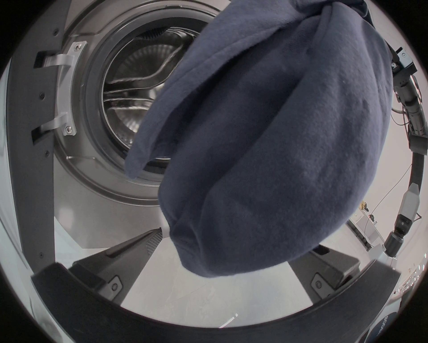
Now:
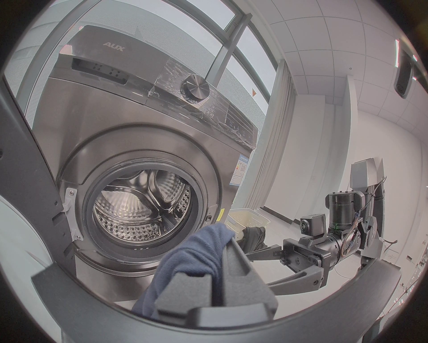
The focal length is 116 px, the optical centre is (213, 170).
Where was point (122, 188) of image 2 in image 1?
[140, 101]
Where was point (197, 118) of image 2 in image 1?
out of view
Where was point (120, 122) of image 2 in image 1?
out of view
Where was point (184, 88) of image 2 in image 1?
out of view
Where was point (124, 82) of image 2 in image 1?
out of view
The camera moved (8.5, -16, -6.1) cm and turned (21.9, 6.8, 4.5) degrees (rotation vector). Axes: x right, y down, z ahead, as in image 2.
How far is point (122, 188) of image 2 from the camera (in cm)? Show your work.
Match in image 1: (140, 101)
Lens distortion: too large to triangulate
Estimated depth ≈ 42.8 cm
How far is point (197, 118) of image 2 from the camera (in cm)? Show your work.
Match in image 1: out of view, so can't triangulate
Estimated depth ≈ 24.3 cm
